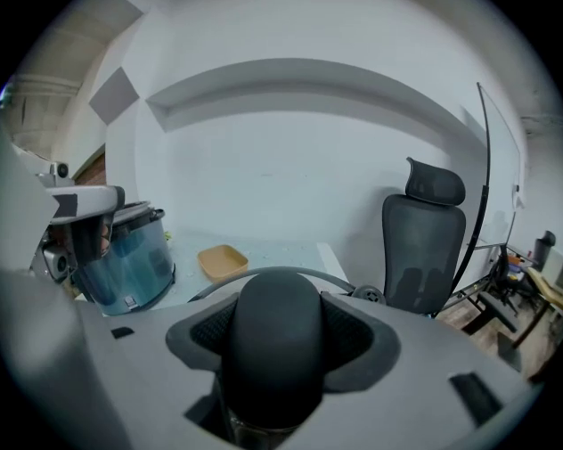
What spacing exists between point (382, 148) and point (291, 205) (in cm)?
51.1

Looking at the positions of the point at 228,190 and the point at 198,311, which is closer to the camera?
the point at 198,311

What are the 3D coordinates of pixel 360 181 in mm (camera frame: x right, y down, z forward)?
(358, -200, 545)

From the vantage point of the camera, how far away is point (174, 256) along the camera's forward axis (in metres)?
0.43

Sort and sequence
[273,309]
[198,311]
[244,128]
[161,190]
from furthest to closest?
[161,190] → [244,128] → [273,309] → [198,311]

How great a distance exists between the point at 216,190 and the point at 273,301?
0.63 metres

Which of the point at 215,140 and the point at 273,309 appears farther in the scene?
the point at 215,140

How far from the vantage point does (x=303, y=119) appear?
1.576 ft

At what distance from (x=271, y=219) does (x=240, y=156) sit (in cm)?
32.1

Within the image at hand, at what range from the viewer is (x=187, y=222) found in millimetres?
660

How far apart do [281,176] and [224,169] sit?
266mm

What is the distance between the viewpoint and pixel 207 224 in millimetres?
655

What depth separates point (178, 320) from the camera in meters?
0.05

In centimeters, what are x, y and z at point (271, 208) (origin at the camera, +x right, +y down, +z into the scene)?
(-4.7, -7.4, 61.2)

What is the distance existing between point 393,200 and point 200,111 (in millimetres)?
906

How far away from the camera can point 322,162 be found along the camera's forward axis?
0.54 m

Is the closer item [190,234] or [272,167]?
[272,167]

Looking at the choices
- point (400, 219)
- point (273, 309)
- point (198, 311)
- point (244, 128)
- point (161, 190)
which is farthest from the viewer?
point (161, 190)

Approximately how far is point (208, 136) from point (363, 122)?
71.2cm

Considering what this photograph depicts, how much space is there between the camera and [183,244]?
527mm

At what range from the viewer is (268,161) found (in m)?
0.55

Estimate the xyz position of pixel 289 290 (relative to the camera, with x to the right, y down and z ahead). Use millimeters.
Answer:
(6, 52, 100)

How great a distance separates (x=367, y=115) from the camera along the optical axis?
444 millimetres
